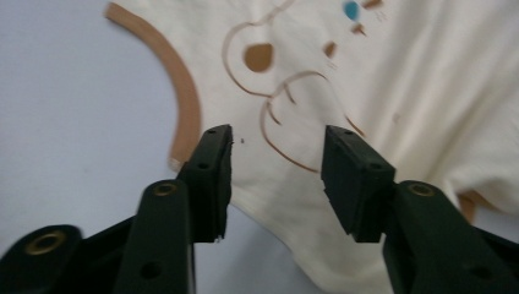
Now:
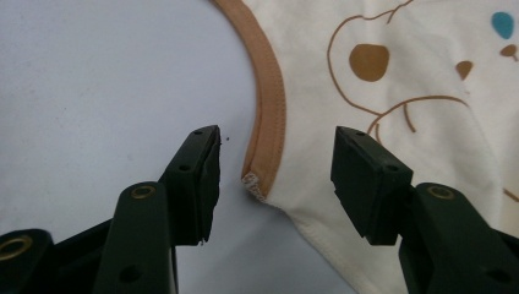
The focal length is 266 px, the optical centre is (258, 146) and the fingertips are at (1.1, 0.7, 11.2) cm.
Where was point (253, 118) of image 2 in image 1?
[179, 121]
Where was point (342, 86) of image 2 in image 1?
[239, 80]
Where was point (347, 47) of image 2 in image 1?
[239, 49]
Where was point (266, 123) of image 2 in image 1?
[185, 121]
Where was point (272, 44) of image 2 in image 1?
[183, 58]
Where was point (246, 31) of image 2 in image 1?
[162, 52]
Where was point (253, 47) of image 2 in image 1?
[169, 64]
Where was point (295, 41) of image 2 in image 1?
[199, 52]
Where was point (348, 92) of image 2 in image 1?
[245, 84]
